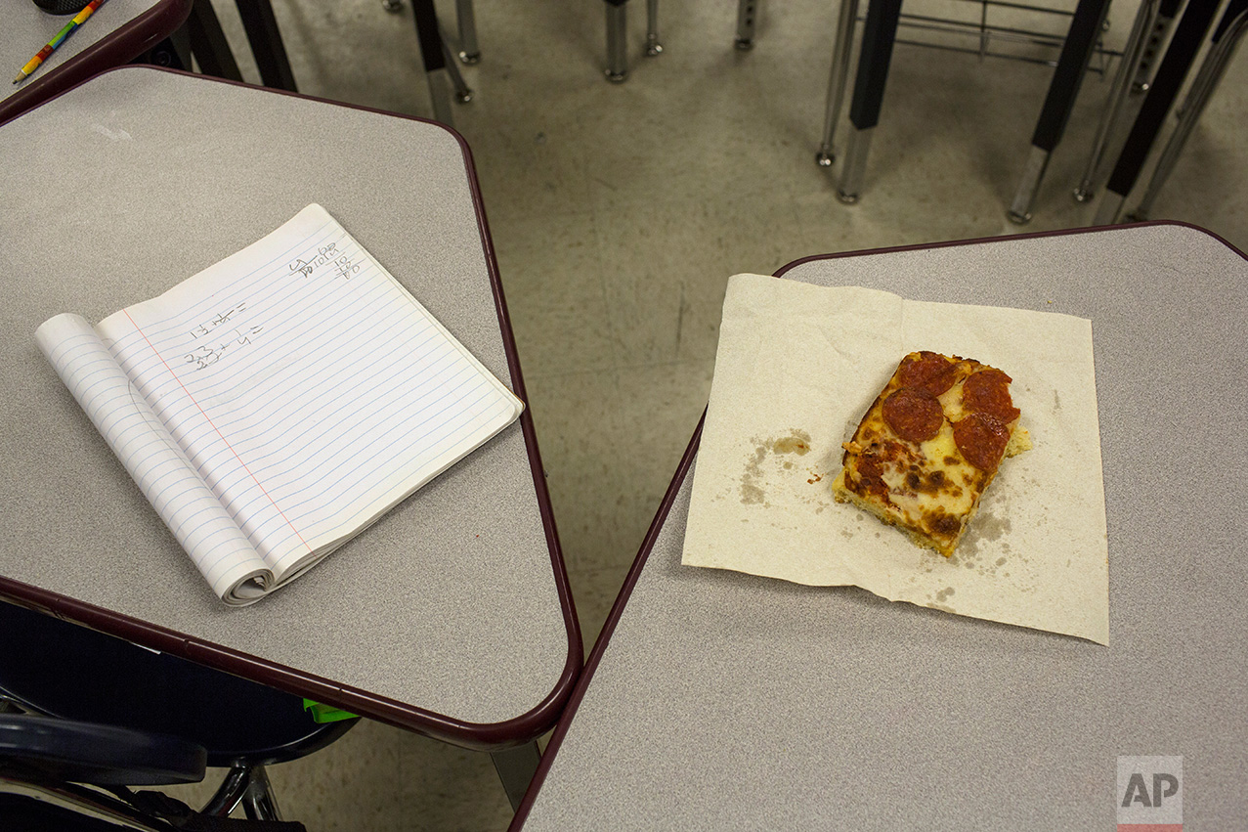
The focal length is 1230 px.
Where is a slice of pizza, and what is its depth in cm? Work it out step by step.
Pixel: (932, 448)
Opposite edges: (882, 520), (985, 365)
Size in the image = √((985 - 882)² + (520 - 365)²) = 186 px
Real size ≈ 12.2 cm
Distance from the camera = focal length × real size / size in the image = 1230 × 12.2 / 186 = 80.7 cm
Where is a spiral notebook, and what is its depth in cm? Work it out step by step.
Pixel: (279, 400)
Opposite edges: (84, 408), (510, 392)
Size in the image = √((510 - 84)² + (408 - 392)²) = 426 px
Real size ≈ 29.4 cm
Distance from the camera = focal length × real size / size in the image = 1230 × 29.4 / 426 = 84.9 cm
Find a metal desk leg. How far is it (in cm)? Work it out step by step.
Pixel: (454, 71)
Opposite edges: (438, 26), (465, 103)
Size in the image = √((465 - 438)² + (103 - 26)²) = 82 px
Real size ≈ 12.2 cm
Distance from the camera = focal length × real size / size in the image = 1230 × 12.2 / 82 = 183.0 cm
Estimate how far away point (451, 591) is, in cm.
78.1
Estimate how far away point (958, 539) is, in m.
0.79
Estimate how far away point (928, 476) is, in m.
0.80
